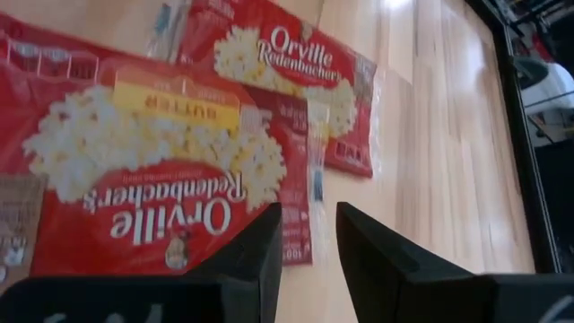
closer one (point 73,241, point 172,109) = point 73,241
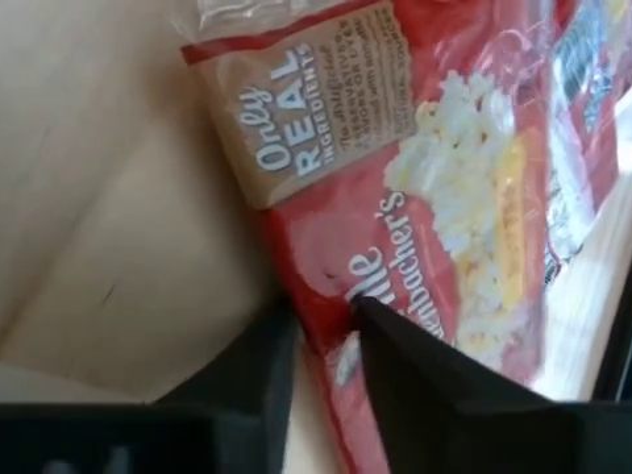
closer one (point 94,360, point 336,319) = point 94,360
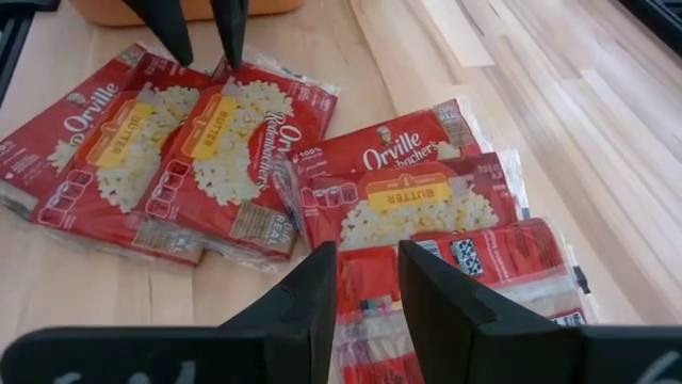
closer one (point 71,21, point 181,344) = point 181,344
